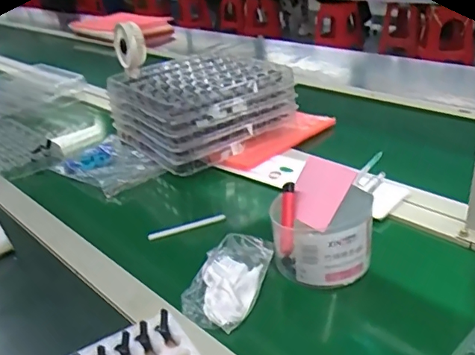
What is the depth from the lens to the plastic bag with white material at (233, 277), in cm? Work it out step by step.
Edges: (256, 237), (201, 327)
Physical size across the view ≈ 11.7 cm
Size in the image = sqrt((256 - 201)^2 + (327 - 237)^2) = 105 px
Focal length ≈ 500 px
Distance from the camera = focal length * physical size / size in the image = 500 * 11.7 / 105 = 55.7 cm
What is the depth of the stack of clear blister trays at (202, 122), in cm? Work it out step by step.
Edges: (117, 131), (295, 91)
Physical size across the view ≈ 34.0 cm
Size in the image = sqrt((295 - 117)^2 + (131 - 91)^2) = 182 px
Distance from the camera = focal length * physical size / size in the image = 500 * 34.0 / 182 = 93.4 cm
